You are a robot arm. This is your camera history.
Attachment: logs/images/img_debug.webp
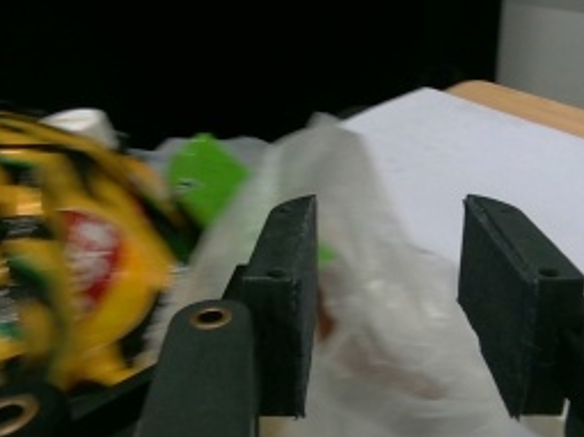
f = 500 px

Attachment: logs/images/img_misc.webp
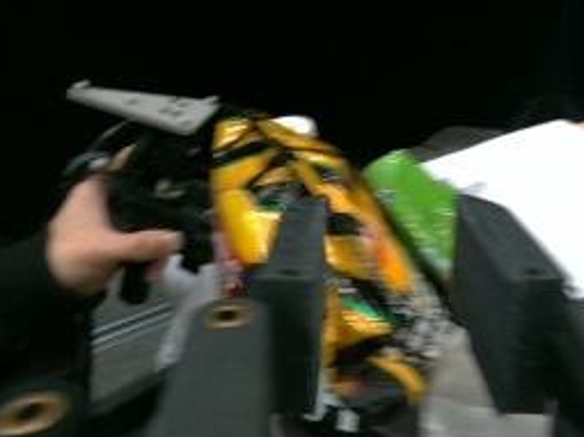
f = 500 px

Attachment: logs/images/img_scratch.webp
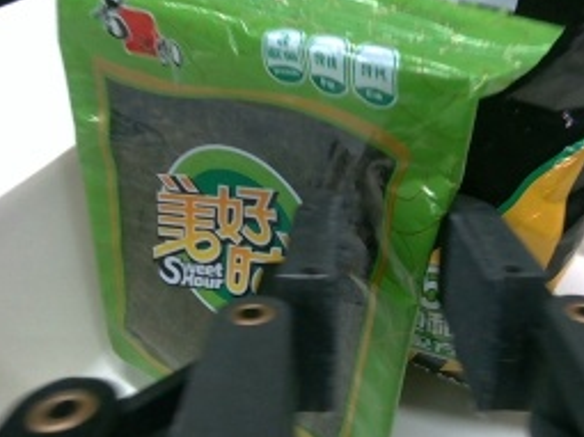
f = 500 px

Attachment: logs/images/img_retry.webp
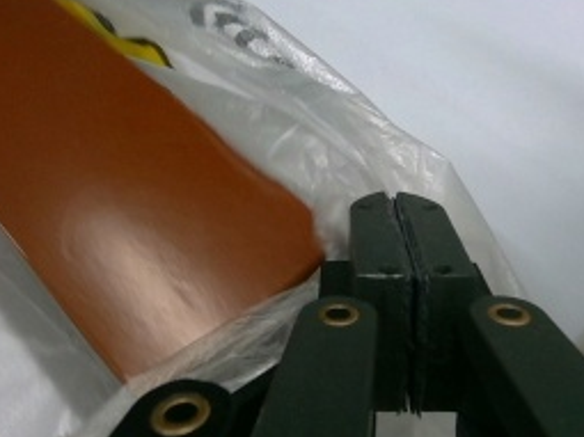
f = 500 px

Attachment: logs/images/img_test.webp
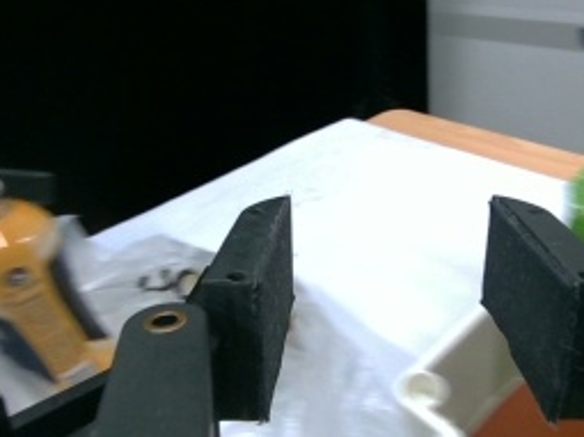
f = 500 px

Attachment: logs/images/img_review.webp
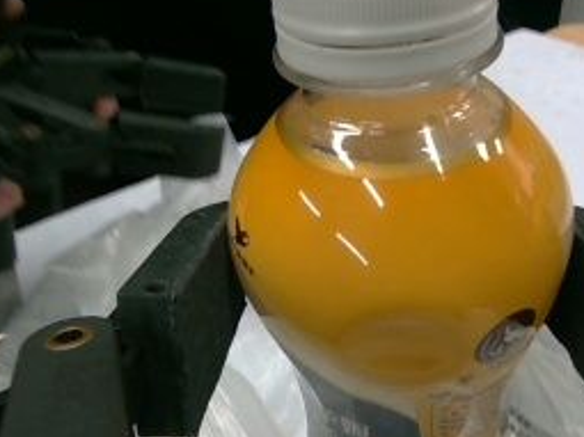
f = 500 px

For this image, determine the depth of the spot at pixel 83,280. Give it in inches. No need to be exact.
10 in
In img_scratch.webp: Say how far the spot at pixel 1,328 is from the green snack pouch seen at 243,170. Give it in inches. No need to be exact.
4 in
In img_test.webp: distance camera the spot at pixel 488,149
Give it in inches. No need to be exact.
21 in
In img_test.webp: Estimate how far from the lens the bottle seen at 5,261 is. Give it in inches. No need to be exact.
10 in
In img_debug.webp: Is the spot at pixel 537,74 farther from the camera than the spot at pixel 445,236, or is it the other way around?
The spot at pixel 537,74
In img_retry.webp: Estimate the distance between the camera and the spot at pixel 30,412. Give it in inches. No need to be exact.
5 in
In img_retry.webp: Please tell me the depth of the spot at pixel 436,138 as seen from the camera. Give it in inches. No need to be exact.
8 in
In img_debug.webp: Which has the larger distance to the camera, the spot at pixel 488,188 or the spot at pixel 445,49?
The spot at pixel 445,49
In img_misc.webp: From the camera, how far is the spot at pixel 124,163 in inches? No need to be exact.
13 in
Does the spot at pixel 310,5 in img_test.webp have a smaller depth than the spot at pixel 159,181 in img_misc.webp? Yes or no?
No
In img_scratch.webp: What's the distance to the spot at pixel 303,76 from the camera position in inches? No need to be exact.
4 in
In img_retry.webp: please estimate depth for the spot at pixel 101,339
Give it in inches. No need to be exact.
4 in
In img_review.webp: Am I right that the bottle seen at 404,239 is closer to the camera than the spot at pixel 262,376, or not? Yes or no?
Yes
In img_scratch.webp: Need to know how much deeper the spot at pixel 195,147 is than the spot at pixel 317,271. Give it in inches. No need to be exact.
2 in
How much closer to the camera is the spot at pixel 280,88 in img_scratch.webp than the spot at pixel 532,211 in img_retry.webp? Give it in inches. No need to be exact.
3 in
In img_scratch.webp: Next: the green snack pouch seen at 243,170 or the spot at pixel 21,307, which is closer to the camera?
The green snack pouch seen at 243,170
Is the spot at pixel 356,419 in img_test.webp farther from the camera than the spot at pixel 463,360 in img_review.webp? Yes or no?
Yes
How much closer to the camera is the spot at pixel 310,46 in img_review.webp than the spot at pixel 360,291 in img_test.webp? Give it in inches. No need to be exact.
12 in
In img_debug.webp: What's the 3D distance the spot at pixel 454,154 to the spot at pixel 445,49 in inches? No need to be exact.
46 in
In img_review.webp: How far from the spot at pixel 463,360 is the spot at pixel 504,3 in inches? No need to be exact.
60 in
